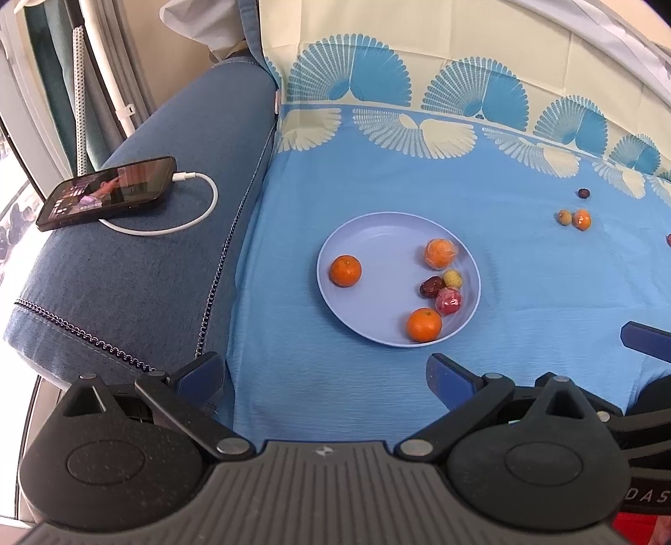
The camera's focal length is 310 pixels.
Depth reading at the point at 552,406? [inches] Answer in a sentence.
The point at 552,406 sits 2.8 inches from the camera.
What distance separates the point at 344,307 from the point at 348,206? [inches] Answer in a sentence.
Between the point at 344,307 and the point at 348,206, the distance is 7.2 inches.
At what distance from the camera does the point at 97,271 appear? [inches] Answer in a sentence.
Seen from the camera, the point at 97,271 lies at a depth of 8.3 inches.
